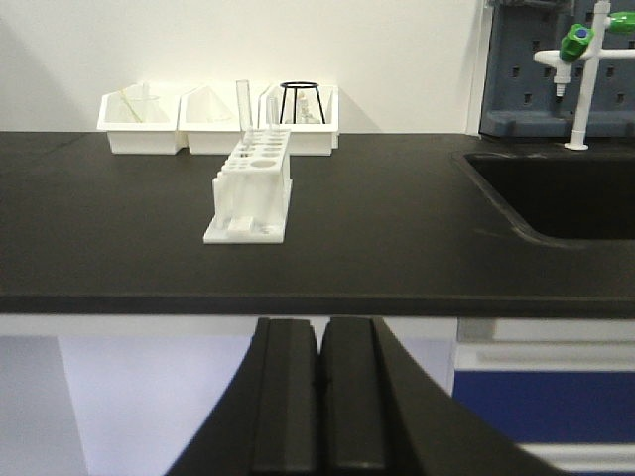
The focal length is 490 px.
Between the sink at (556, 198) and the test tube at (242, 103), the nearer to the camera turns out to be the test tube.
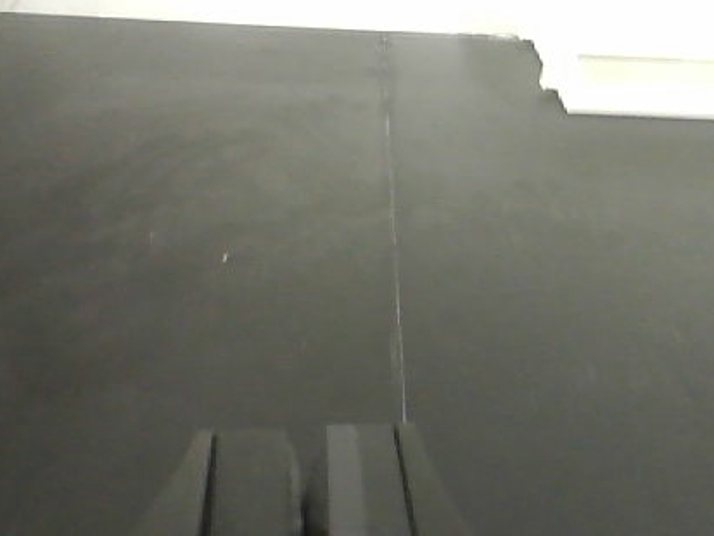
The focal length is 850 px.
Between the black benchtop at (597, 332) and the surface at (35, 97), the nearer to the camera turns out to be the black benchtop at (597, 332).
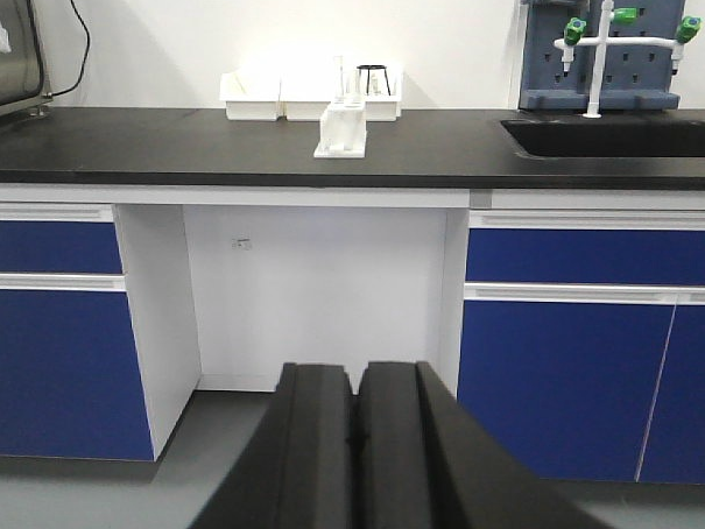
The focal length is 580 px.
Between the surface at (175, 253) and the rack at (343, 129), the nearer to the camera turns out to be the rack at (343, 129).
